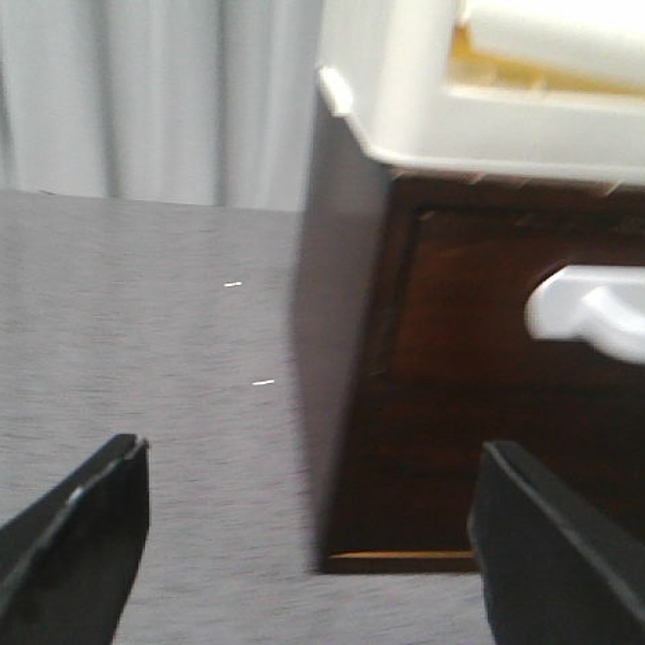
Along the line the hand is pointing, how far ahead of the fingertips does the white handle at (641, 315) lie, in inches? Answer: 6.0 inches
How far left or right of the fingertips is the white handle at (641, 315), in inches? Answer: 5.3 inches right
